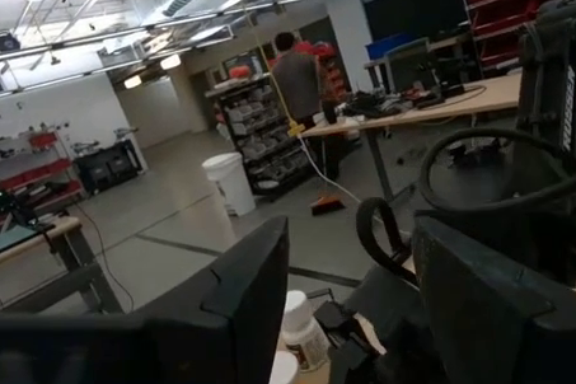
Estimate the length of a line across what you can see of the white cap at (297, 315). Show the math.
Physical size ~ 3.6 cm
Edges: (295, 331), (301, 291)
Size in pixels = sqrt((301 - 295)**2 + (331 - 291)**2) = 40 px
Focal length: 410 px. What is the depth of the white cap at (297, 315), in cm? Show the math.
Distance = focal length * physical size / size in pixels = 410 * 3.6 / 40 = 36.9 cm
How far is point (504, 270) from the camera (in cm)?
7.4
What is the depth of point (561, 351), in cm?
5.3
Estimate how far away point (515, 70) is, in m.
2.691
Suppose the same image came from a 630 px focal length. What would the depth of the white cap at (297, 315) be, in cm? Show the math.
Distance = focal length * physical size / size in pixels = 630 * 3.6 / 40 = 56.7 cm
